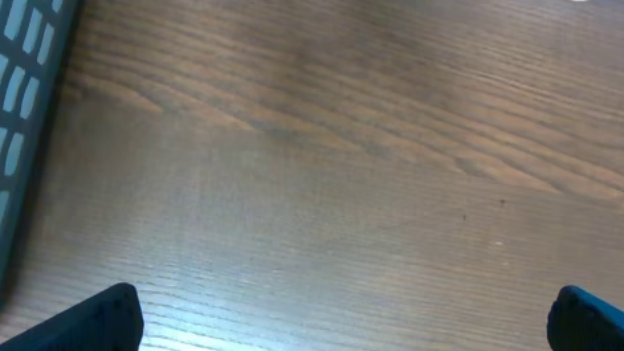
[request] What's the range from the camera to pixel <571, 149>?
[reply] approx. 0.377 m
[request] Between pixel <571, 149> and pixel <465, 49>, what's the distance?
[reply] approx. 0.134 m
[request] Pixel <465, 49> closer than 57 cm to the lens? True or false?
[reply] true
